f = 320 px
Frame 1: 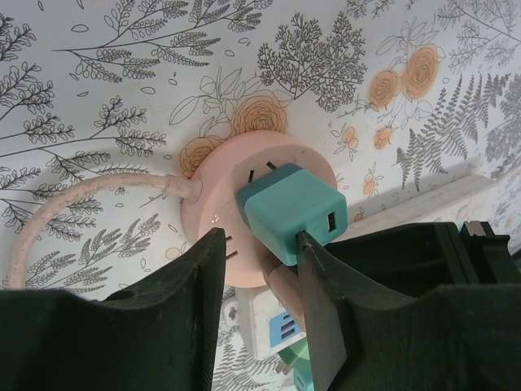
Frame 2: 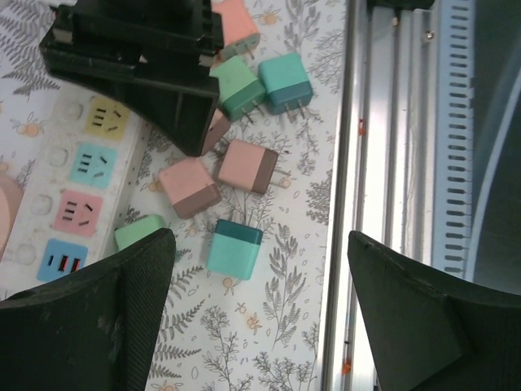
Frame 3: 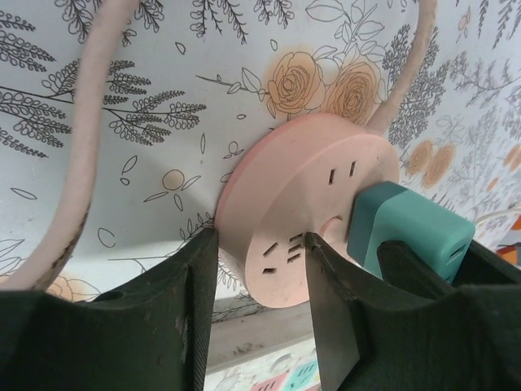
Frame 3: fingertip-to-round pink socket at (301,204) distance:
2.8 cm.
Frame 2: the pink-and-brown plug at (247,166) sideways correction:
1.1 cm left.
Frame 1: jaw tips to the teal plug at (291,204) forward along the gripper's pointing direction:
1.0 cm.
